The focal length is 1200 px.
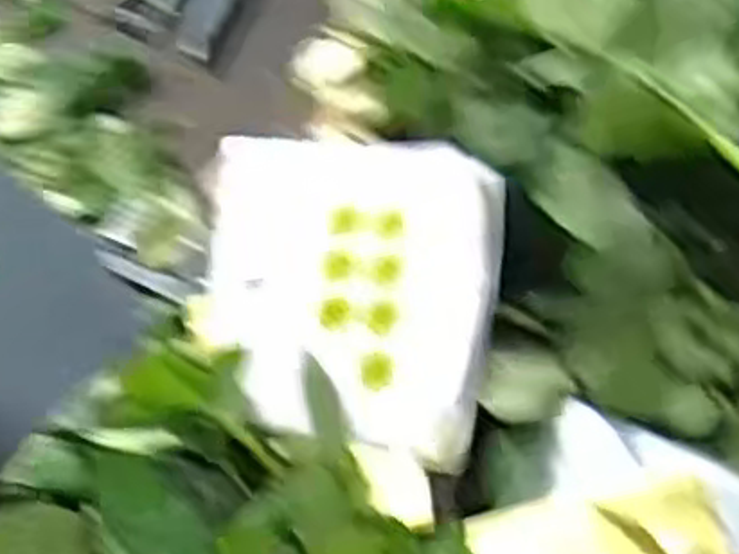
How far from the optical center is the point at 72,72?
825mm

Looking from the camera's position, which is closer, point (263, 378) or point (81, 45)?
point (263, 378)

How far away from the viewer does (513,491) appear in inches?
27.24

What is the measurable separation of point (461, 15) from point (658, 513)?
0.302 m

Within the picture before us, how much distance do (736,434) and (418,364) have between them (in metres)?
0.176

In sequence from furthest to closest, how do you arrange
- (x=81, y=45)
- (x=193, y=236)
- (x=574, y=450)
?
(x=81, y=45) → (x=193, y=236) → (x=574, y=450)

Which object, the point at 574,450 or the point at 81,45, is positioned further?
the point at 81,45

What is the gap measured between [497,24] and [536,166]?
90mm

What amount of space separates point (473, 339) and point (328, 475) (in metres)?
0.128

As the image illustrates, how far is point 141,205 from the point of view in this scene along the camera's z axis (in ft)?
2.540

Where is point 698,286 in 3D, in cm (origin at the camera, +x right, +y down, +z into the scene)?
(17.9, 0.5, 69.5)

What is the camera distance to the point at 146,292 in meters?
0.726

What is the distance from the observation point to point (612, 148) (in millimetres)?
662

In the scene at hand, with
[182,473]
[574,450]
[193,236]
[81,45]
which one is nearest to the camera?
[182,473]

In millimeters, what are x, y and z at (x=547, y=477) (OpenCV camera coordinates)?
(97, 111, 689)

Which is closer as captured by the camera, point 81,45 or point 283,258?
point 283,258

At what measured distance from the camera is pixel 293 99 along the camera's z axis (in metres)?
0.820

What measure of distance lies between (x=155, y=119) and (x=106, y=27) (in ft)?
0.302

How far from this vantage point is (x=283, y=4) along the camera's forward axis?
0.867m

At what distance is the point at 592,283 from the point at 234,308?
20.5 cm

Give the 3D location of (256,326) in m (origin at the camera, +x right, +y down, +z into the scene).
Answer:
(-0.068, 0.030, 0.718)

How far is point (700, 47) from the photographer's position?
0.644m

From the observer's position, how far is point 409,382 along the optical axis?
70.8cm
